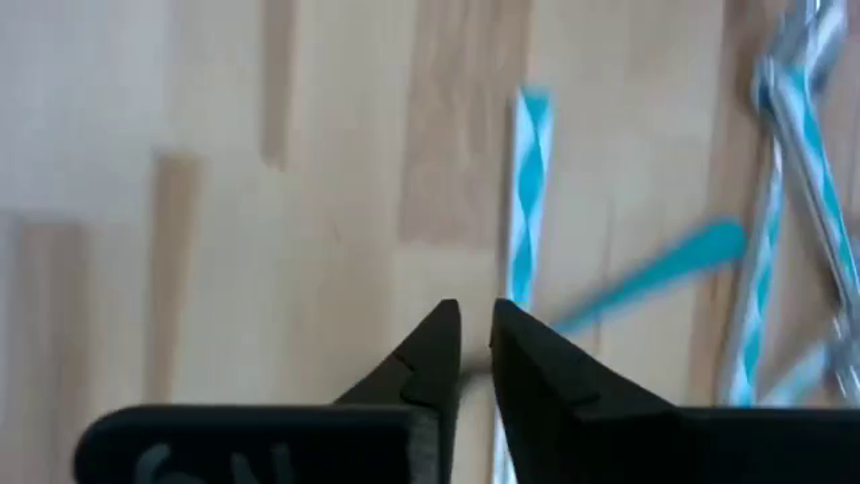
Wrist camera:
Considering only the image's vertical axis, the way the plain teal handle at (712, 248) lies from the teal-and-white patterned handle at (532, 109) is down.
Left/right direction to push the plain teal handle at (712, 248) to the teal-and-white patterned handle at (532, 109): left.
